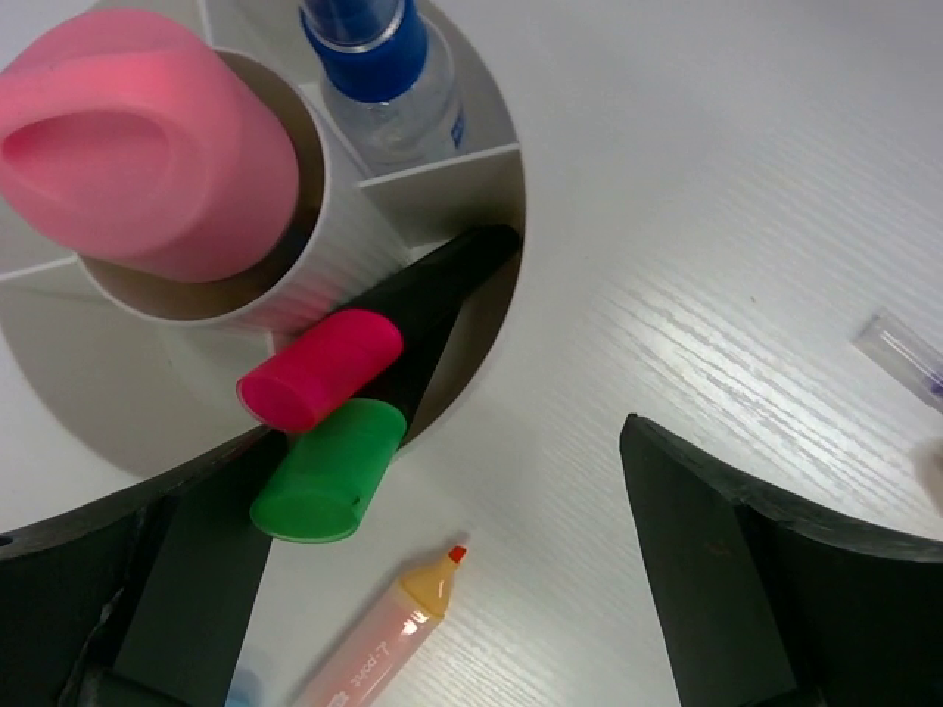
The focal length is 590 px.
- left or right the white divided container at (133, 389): Left.
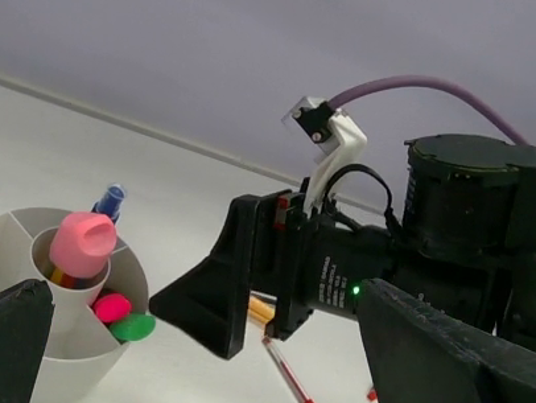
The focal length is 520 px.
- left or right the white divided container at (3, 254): Left.
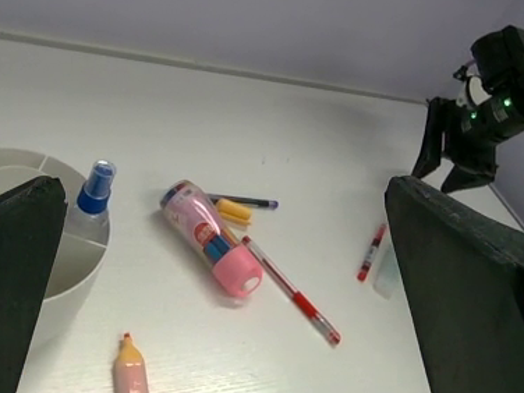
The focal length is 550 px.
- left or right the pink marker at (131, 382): Left.
